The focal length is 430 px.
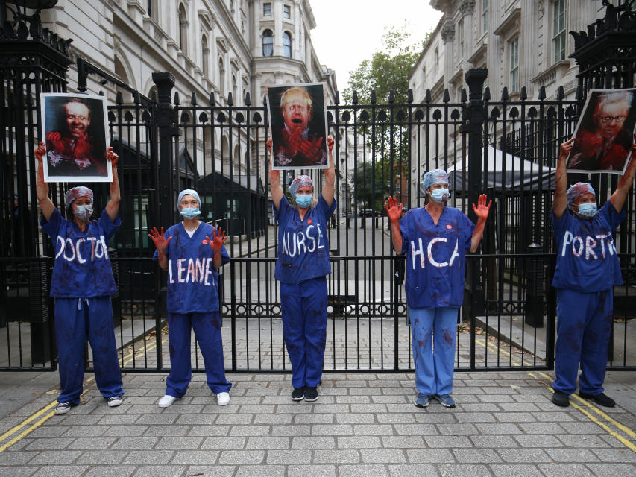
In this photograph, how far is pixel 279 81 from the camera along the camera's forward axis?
140 ft

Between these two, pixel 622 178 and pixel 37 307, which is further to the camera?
pixel 37 307

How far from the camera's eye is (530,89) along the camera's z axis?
16067 millimetres

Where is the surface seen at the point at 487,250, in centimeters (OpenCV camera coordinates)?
(252, 18, 636)

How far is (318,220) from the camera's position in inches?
162

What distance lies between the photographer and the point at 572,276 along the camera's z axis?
3.89m

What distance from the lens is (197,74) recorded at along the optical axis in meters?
25.1

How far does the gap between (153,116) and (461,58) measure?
24404 millimetres

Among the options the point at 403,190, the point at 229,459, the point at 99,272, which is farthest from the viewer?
the point at 403,190

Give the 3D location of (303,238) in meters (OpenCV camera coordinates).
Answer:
(-0.13, 0.00, 4.03)

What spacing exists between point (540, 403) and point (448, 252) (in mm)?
1661

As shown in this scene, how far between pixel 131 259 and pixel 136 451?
2.09 metres

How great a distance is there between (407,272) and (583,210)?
5.47 ft

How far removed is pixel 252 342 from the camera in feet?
20.8

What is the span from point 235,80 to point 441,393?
1414 inches

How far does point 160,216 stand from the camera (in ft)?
16.1

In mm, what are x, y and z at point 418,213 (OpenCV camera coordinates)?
(940, -234, 4004)

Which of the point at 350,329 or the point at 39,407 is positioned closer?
the point at 39,407

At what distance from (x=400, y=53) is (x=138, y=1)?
2789cm

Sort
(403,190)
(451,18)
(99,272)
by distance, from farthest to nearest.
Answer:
(403,190) → (451,18) → (99,272)

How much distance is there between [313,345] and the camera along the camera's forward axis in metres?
4.10

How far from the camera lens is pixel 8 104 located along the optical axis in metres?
5.08

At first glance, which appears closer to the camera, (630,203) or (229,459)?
(229,459)
